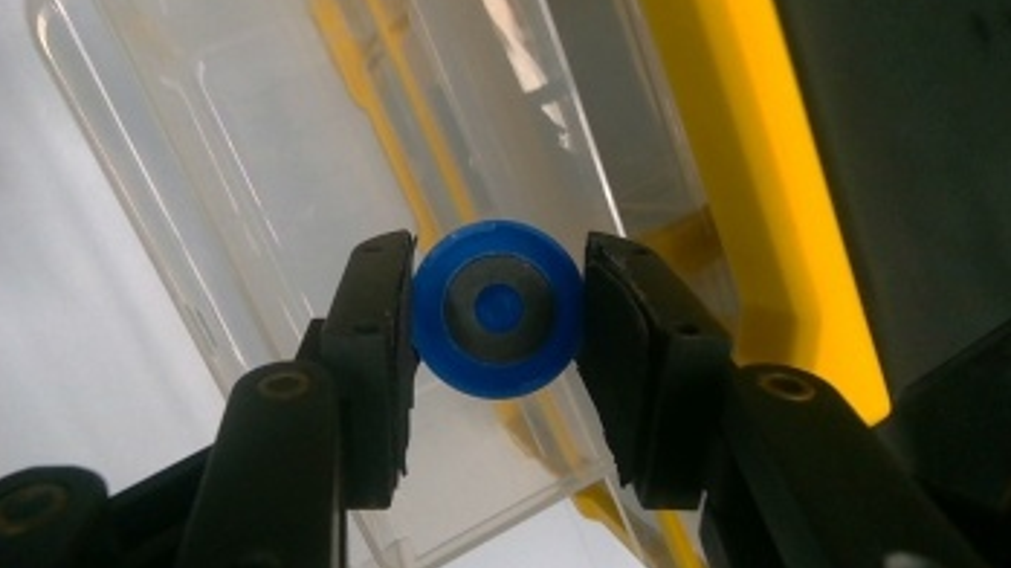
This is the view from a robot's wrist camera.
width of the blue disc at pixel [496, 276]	0.9 inches
